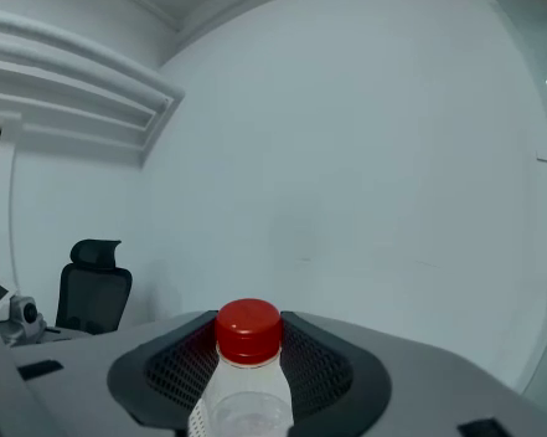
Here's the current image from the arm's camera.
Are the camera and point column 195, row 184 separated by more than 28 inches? Yep.
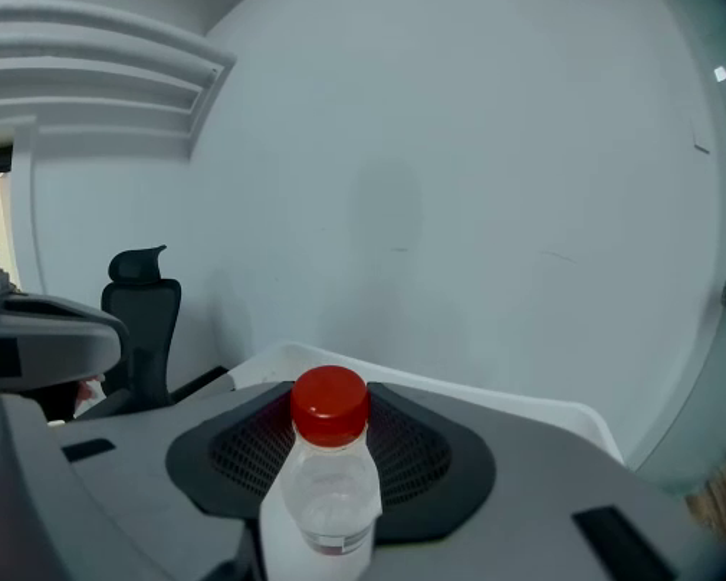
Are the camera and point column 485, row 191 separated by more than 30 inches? Nope.
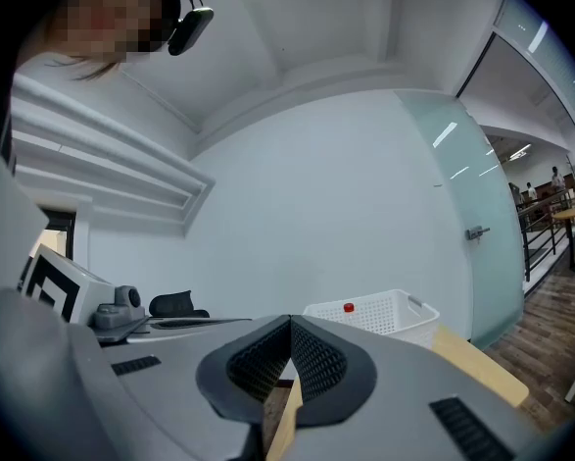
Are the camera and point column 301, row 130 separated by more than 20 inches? Yep.
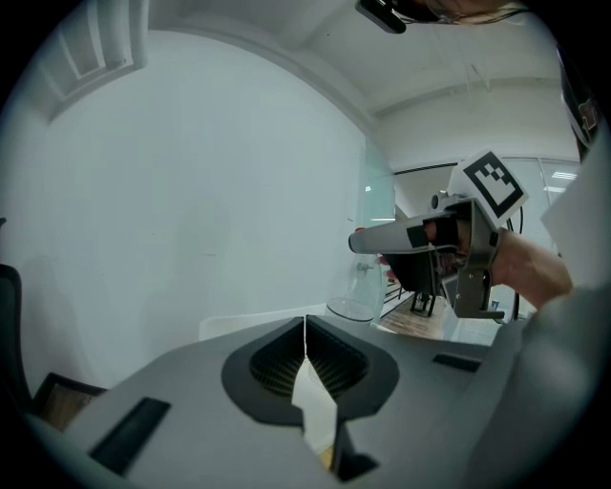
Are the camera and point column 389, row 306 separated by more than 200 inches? Nope.
